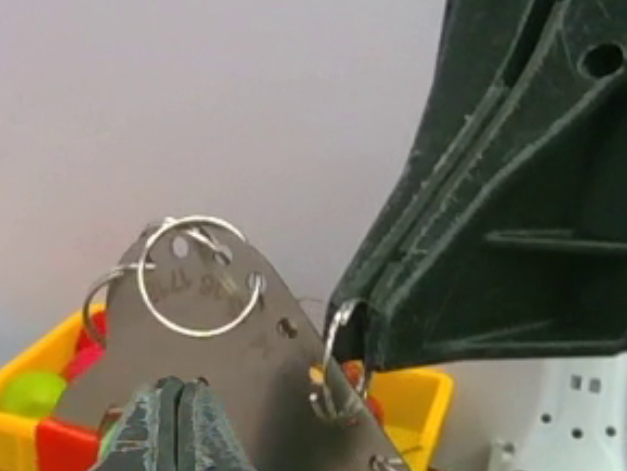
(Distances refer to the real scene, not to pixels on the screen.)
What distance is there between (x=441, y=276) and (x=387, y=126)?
2.148 ft

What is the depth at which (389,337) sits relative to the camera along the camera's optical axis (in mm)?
171

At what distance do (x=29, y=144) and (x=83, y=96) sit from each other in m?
0.081

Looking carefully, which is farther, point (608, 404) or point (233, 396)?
point (608, 404)

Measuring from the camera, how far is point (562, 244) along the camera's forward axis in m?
0.205

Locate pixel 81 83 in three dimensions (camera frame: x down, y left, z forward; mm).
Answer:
(-144, 223, 885)

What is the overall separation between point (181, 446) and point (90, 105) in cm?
81.3

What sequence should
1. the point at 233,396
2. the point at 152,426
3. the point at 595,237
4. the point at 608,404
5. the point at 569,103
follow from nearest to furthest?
1. the point at 152,426
2. the point at 233,396
3. the point at 569,103
4. the point at 595,237
5. the point at 608,404

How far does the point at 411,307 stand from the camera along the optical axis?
0.175 meters

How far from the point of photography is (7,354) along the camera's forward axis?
999 mm

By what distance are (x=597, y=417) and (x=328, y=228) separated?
0.375 m

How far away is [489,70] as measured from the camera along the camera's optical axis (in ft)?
0.691

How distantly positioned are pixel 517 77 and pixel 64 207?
0.776 metres

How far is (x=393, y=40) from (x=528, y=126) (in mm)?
624

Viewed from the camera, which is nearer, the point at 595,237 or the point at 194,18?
the point at 595,237

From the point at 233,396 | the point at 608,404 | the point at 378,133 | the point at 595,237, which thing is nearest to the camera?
the point at 233,396

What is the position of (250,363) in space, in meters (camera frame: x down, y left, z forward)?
(0.024, 0.012, 0.172)

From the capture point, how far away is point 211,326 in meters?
0.173

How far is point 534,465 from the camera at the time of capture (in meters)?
0.540

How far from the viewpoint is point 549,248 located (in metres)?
0.203

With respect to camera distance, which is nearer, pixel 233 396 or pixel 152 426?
pixel 152 426

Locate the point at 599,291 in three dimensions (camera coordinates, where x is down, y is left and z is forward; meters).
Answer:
(0.013, -0.063, 0.220)

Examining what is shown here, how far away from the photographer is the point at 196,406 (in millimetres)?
132
